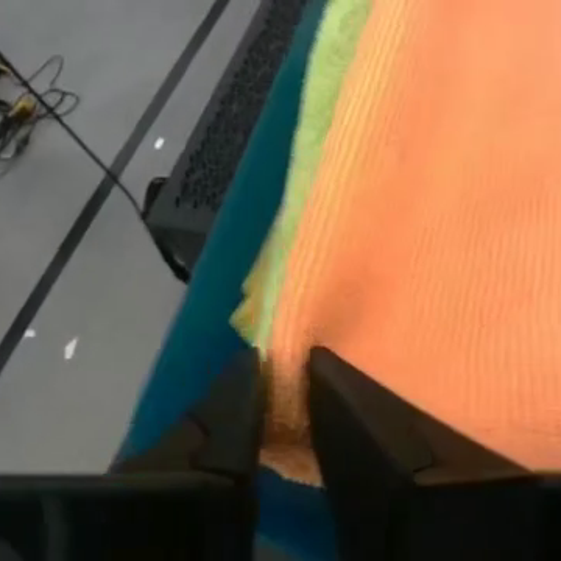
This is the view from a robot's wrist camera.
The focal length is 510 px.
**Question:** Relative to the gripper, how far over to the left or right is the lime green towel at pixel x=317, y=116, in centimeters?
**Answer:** 1.1 centimeters right

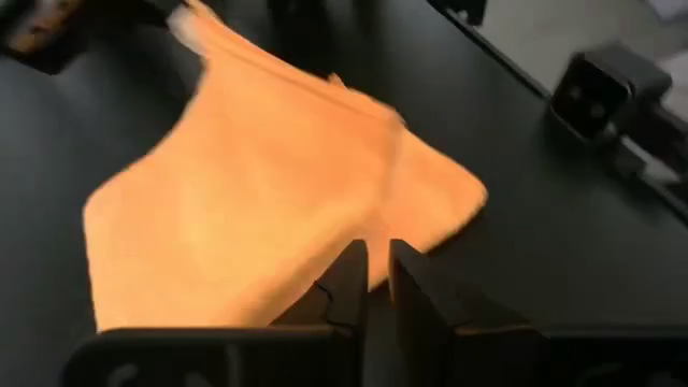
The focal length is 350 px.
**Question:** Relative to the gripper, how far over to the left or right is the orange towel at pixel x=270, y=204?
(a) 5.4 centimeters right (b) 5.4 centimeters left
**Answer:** (b) 5.4 centimeters left

